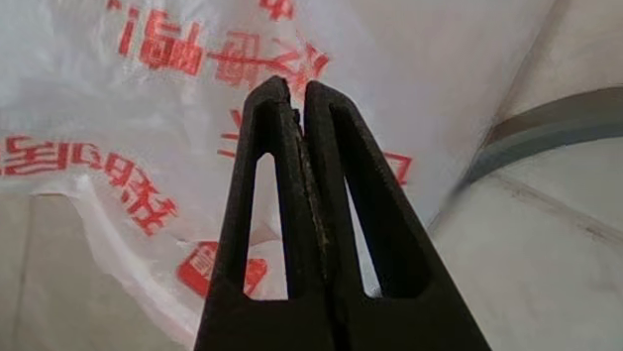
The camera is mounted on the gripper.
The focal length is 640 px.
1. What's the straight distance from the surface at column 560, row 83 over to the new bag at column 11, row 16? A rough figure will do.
20 centimeters
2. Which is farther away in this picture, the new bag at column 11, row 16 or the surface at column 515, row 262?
My answer is the surface at column 515, row 262.
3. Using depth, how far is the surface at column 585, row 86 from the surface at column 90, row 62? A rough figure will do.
Somewhere around 17 centimeters.
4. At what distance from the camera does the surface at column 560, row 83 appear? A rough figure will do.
About 23 centimeters.
